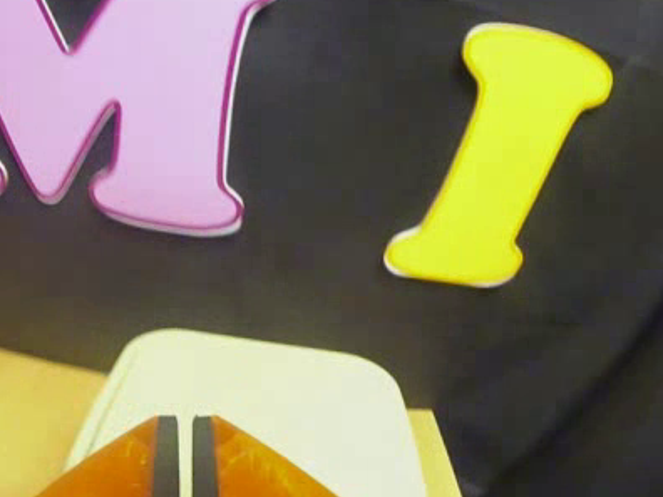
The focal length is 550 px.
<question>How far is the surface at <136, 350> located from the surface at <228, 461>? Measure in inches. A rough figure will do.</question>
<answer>10 in.</answer>
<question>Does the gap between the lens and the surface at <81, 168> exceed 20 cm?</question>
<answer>Yes.</answer>
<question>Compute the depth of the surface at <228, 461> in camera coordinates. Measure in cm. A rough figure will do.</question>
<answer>12 cm.</answer>
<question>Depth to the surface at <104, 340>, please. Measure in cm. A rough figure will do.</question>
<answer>61 cm.</answer>
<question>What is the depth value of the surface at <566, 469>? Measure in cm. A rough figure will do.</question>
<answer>69 cm.</answer>
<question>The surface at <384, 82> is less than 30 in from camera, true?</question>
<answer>Yes.</answer>
